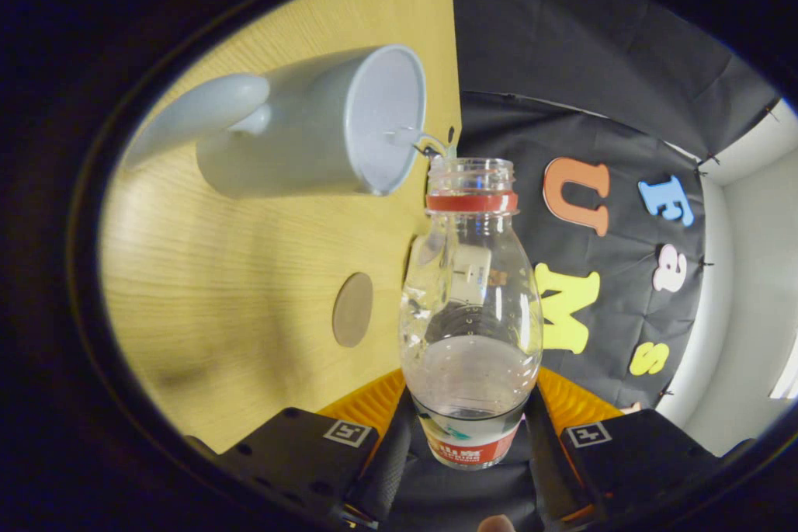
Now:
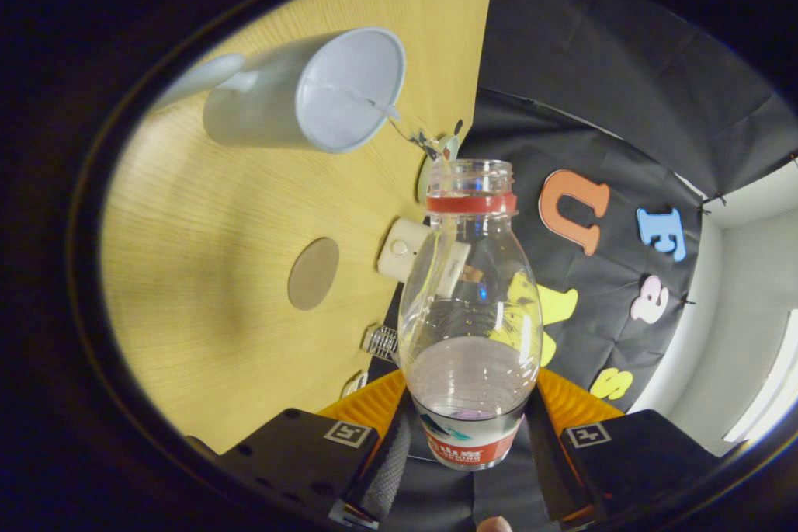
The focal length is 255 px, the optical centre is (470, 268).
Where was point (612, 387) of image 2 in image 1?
[650, 361]
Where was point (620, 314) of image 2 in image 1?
[643, 287]
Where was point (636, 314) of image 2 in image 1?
[659, 285]
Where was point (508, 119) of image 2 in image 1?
[495, 118]
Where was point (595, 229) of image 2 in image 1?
[603, 209]
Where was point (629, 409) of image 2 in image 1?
[671, 379]
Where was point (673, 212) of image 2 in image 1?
[672, 179]
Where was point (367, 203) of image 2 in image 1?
[387, 229]
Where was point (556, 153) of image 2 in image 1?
[549, 142]
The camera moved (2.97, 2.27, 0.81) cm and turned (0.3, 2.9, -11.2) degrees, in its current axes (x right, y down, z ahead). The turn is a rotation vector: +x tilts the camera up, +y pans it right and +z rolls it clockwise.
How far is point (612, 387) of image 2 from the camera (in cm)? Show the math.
Same point in image 1: (650, 361)
Lens distortion: too large to triangulate
Estimated depth: about 99.9 cm
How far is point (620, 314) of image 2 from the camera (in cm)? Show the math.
Same point in image 1: (643, 287)
Lens distortion: too large to triangulate
Estimated depth: about 97.9 cm
